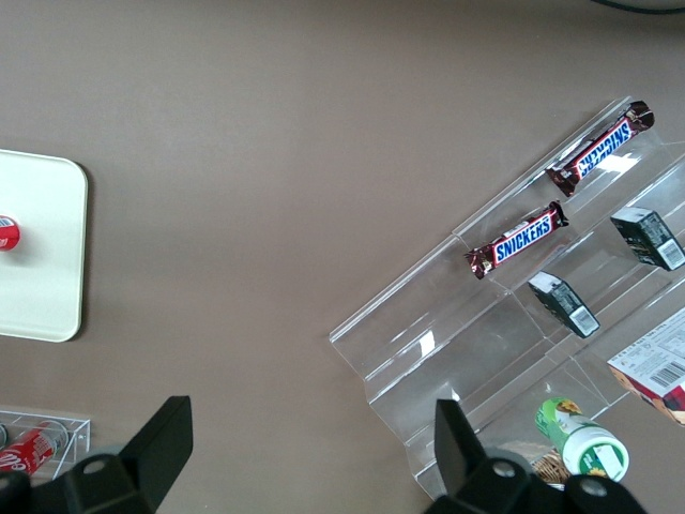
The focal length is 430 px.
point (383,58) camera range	567 mm.
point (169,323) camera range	621 mm.
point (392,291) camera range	603 mm.
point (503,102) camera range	577 mm.
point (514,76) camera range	573 mm.
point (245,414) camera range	638 mm.
